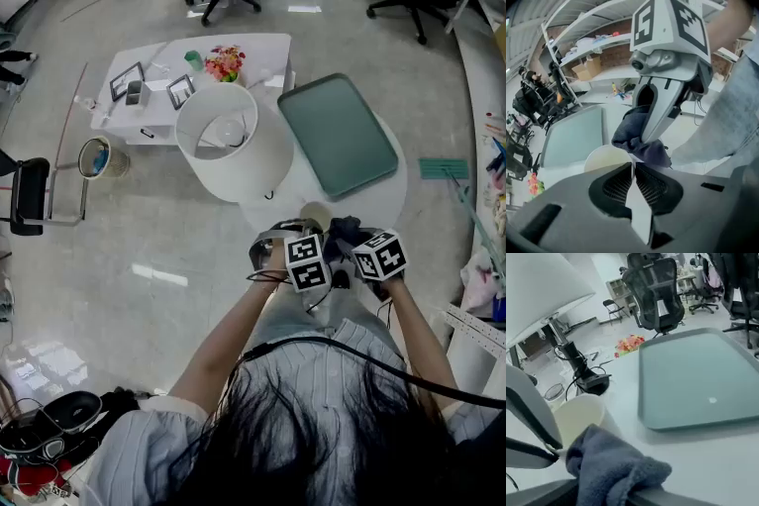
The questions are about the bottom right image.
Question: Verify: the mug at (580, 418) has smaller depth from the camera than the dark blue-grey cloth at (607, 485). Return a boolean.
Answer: false

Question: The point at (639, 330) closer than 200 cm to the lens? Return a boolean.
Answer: false

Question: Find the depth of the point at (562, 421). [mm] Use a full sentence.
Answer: The range from the camera to the point at (562, 421) is 154 mm.

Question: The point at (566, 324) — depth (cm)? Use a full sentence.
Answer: The range from the camera to the point at (566, 324) is 467.7 cm.

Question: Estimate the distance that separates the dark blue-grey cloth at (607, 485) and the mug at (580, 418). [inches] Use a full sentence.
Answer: Going straight from the dark blue-grey cloth at (607, 485) to the mug at (580, 418) covers 4.2 in.

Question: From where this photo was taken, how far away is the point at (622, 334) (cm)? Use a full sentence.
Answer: The camera is separated from the point at (622, 334) by 307.8 cm.

